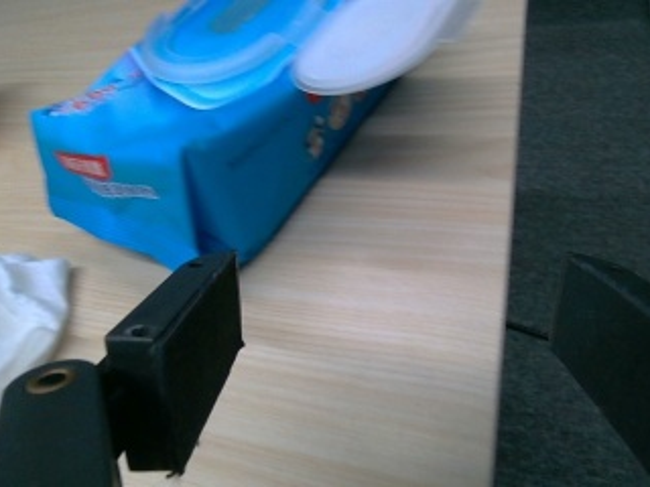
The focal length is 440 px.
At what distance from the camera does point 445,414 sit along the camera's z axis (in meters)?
0.136

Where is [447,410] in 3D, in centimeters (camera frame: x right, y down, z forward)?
(3.9, 5.3, 13.7)

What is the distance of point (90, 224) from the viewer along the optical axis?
211mm

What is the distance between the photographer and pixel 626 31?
1286mm

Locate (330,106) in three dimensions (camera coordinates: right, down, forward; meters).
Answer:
(0.003, -0.062, 0.201)

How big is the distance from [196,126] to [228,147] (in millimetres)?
16

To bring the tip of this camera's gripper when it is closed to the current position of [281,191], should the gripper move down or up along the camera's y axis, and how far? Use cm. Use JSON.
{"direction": "up", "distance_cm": 3.1}

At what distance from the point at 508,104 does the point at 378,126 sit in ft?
0.227

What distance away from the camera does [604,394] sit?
7.7cm

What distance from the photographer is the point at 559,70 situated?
4.071 ft

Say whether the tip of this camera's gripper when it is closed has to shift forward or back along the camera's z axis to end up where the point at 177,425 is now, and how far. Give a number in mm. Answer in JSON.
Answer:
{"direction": "back", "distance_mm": 43}

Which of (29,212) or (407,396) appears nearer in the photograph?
(407,396)

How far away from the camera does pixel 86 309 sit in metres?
0.206

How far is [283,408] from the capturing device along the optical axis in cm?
15.1

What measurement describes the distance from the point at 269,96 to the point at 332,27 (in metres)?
0.046

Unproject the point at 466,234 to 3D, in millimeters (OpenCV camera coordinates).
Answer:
(59, -4, 179)

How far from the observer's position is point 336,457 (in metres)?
0.137

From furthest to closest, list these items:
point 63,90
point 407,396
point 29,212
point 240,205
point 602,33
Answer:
point 602,33
point 63,90
point 29,212
point 240,205
point 407,396

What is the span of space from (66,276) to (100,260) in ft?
0.054

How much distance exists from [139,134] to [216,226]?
4.8 centimetres

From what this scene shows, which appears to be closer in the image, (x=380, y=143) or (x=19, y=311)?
(x=19, y=311)

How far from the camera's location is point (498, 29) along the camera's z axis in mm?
276

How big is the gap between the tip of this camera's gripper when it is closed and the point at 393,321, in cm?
5.5

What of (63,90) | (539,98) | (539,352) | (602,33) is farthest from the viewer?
(602,33)

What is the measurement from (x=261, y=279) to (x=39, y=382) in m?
0.131

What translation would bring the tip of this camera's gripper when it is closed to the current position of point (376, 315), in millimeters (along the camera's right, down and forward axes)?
(4, 19, 54)

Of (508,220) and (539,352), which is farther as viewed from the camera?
(539,352)
